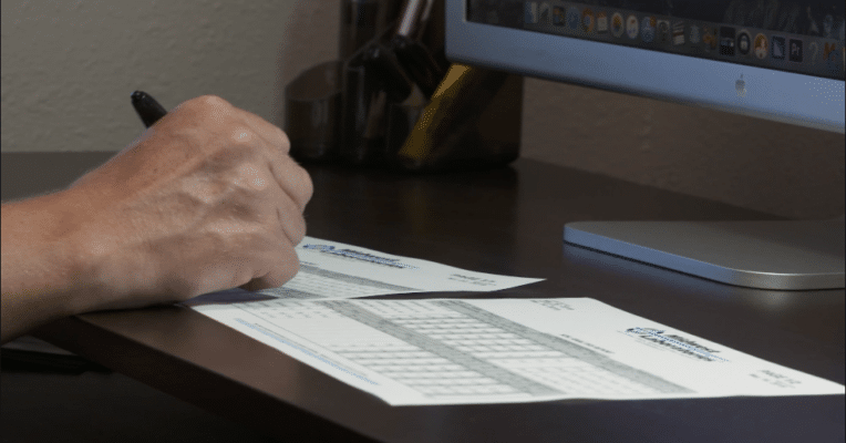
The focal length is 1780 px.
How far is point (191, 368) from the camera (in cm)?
72.4
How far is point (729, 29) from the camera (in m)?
1.08
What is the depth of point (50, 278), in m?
0.78
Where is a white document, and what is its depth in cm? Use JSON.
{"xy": [504, 351], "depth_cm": 76.1}
